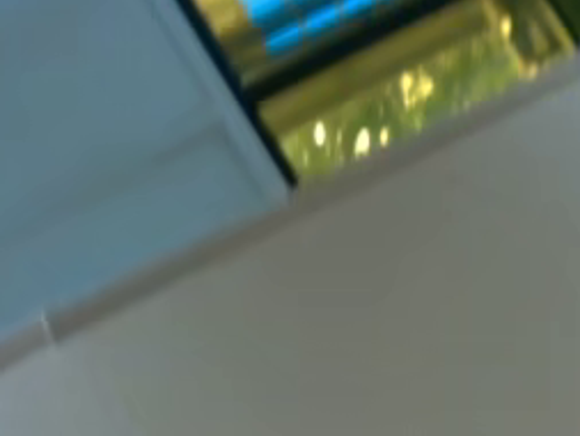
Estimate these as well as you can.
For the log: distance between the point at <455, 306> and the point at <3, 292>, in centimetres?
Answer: 220.7cm.
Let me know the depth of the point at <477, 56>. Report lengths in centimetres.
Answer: 287.6cm.
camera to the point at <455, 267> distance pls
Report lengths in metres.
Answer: 0.783m.
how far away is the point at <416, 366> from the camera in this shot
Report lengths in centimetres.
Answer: 75.6cm.
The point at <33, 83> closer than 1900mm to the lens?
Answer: No.
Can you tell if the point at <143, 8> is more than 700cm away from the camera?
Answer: No.
